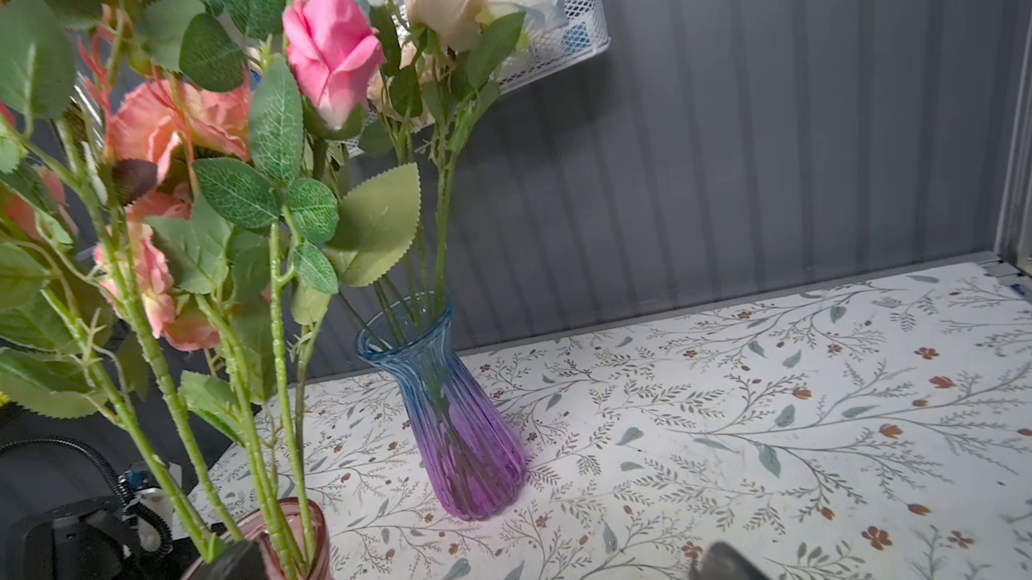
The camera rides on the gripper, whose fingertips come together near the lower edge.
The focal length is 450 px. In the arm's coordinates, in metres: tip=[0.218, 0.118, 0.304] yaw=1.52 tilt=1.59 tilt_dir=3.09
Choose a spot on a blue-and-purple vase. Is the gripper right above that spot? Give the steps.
Blue-and-purple vase: at (453, 422)
Spot straight below the gripper: below the image
Error right in the image ≈ -0.089 m
Error up in the image ≈ 0.283 m
Image right, in the arm's axes = (cos(yaw), sin(yaw)) = (cos(1.52), sin(1.52)) = (0.051, 0.999)
Image up, in the arm's axes = (-sin(yaw), cos(yaw)) = (-0.999, 0.051)
Move = error right × image right + error up × image up = -0.089 × (0.051, 0.999) + 0.283 × (-0.999, 0.051) = (-0.287, -0.074) m
New position = tip + move = (0.218, 0.118) + (-0.287, -0.074) = (-0.069, 0.044) m
Distance to move = √((-0.287)² + (-0.074)²) = 0.296 m
Lined up (within 0.02 m)? 0.296 ≥ 0.02, so no
